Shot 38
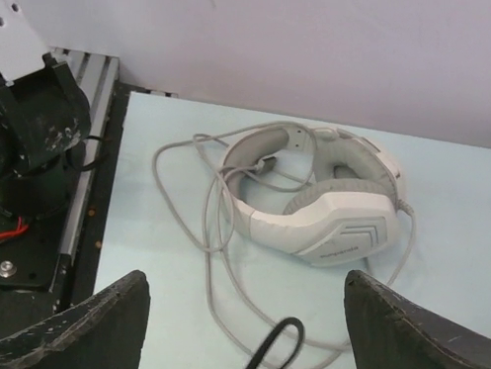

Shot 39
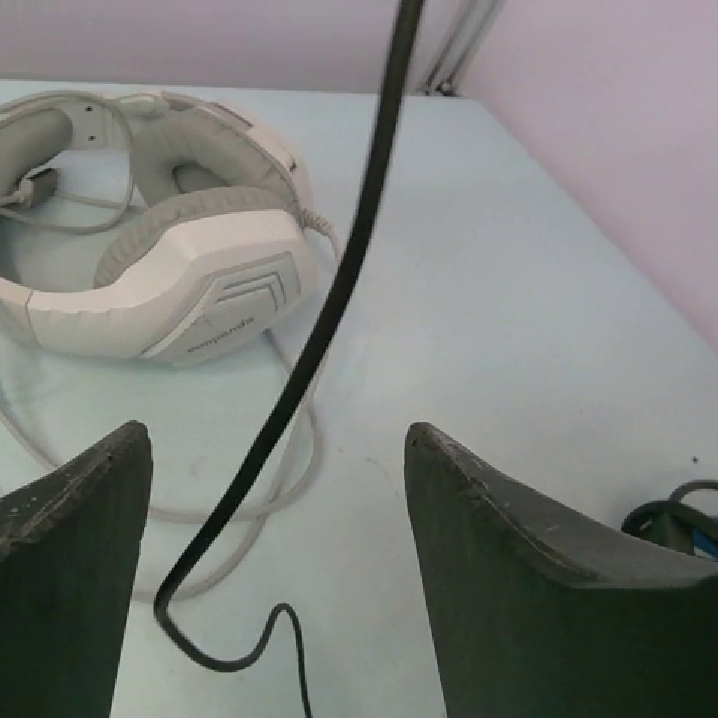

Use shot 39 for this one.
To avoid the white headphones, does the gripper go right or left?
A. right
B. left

A. right

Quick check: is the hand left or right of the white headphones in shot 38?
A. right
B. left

B. left

